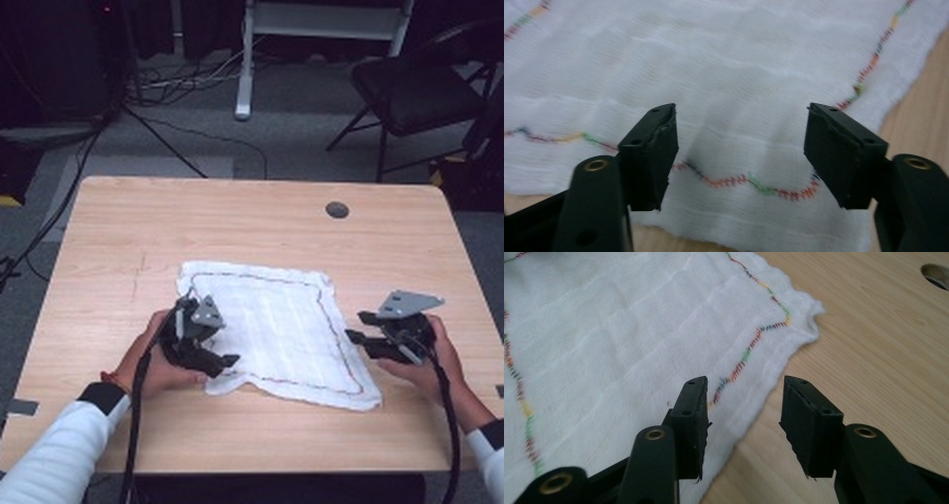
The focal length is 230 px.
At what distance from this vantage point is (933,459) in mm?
147

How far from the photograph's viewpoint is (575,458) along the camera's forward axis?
12.5cm

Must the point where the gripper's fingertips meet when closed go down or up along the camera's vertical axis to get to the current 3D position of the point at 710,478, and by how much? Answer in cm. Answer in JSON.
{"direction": "down", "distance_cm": 5.0}

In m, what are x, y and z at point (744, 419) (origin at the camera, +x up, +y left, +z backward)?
(-0.027, -0.011, -0.147)

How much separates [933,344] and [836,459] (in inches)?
8.03

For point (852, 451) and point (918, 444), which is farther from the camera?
point (918, 444)

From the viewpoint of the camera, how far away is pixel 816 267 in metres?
0.241

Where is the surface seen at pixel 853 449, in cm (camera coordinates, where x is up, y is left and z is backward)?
(-1.9, -3.4, -6.0)

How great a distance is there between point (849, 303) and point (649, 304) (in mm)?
183

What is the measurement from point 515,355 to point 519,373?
0.053 feet

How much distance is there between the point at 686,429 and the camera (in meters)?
0.071

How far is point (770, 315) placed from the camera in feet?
0.646

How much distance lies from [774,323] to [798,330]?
0.021m

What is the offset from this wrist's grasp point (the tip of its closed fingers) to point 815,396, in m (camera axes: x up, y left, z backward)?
(0.000, -0.022, 0.032)

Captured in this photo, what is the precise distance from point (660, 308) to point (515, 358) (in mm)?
103

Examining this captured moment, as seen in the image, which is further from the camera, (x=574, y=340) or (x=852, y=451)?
(x=574, y=340)

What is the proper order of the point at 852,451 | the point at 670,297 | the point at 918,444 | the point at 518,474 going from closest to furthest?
the point at 852,451 → the point at 518,474 → the point at 918,444 → the point at 670,297

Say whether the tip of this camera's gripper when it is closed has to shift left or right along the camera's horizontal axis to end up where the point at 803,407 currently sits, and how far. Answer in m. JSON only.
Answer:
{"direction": "right", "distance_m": 0.018}

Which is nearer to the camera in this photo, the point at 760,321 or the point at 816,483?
the point at 816,483

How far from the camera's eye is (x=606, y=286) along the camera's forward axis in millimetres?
191

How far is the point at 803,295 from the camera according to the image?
0.706 feet

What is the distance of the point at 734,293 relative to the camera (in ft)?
0.677

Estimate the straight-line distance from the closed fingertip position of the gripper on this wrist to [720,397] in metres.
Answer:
0.043

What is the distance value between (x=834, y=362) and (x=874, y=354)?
0.039m

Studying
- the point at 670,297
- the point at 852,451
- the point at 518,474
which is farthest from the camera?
the point at 670,297

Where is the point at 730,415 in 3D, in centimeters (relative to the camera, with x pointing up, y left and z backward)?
(-2.4, -0.3, -14.8)

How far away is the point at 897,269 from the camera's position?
10.08 inches
